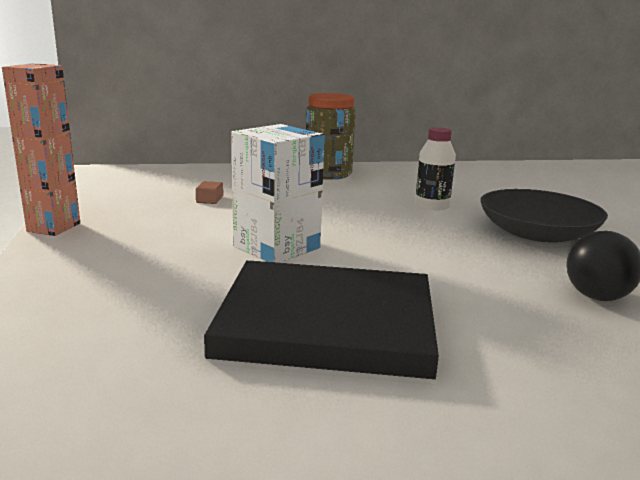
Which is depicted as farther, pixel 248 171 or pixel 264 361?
pixel 248 171

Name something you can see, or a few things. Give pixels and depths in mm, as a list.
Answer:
- box [327,320]: 485 mm
- ball [604,265]: 548 mm

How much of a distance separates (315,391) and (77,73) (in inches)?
30.12

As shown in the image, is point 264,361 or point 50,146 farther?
point 50,146

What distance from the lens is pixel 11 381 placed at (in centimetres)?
43.1

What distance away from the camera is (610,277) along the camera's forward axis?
54.8 centimetres

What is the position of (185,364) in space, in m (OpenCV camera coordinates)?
(-0.101, 0.094, 0.459)

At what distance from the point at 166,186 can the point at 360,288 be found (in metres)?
0.45

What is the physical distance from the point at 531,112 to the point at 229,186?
604 mm

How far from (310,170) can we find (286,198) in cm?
4.1

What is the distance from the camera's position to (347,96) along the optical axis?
933 millimetres

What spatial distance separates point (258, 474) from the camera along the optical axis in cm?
35.5

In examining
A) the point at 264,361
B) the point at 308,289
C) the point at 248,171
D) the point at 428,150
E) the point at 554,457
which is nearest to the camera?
the point at 554,457

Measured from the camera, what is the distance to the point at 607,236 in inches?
22.08

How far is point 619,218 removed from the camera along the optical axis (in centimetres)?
82.0

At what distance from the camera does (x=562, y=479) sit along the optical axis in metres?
0.36

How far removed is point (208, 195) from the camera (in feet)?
2.66

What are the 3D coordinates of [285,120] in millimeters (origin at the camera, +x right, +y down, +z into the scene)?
(-60, -209, 1064)
